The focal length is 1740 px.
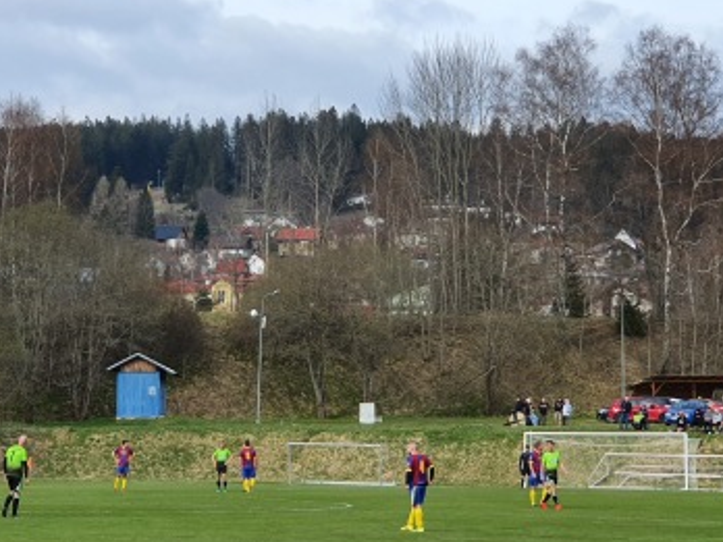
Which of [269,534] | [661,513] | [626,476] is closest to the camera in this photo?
[269,534]

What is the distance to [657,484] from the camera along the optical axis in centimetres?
6956

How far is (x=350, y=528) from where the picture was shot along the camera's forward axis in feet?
131

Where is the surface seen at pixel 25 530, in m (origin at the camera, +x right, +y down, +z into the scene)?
(-7.35, 5.69, 38.11)

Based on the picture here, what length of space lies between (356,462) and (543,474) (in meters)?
26.2

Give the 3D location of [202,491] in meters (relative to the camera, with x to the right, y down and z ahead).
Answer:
(-5.60, 7.76, 61.36)

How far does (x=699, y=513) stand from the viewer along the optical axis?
47.6m

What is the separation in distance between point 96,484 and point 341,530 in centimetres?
3088

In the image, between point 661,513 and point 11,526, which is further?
point 661,513

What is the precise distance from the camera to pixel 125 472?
62287 mm

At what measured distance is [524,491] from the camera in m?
64.2

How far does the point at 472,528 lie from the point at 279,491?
22383 millimetres

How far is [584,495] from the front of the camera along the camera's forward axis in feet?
198

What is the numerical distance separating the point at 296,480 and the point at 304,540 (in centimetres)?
3874

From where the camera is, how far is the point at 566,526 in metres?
41.4

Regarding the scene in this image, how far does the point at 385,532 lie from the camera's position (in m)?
38.6

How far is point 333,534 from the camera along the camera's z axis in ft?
123

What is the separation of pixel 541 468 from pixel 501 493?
383 inches

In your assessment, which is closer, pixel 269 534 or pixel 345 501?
pixel 269 534

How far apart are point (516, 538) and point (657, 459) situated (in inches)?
1386

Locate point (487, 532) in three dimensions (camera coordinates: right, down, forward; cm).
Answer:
(280, 583, 3890)

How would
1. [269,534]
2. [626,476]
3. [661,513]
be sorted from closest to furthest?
[269,534] < [661,513] < [626,476]

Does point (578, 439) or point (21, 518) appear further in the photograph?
point (578, 439)
